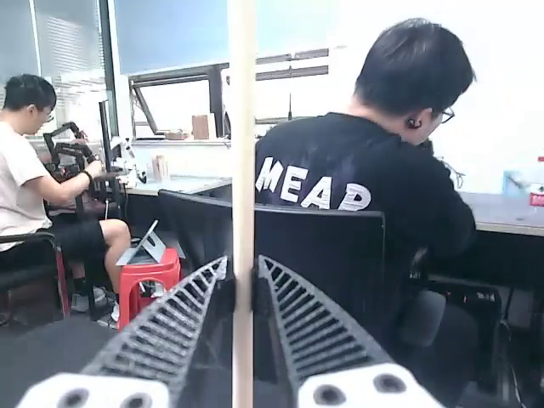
sensor-to-single wooden chopstick @ (242,127) distance - 12 centimetres
viewer distance to the surface at (172,91) - 262 centimetres
depth to the surface at (330,192) - 68 centimetres
viewer distance to the surface at (424,228) - 66 centimetres
farther from viewpoint the surface at (344,388) vs the surface at (500,235) - the surface at (500,235)
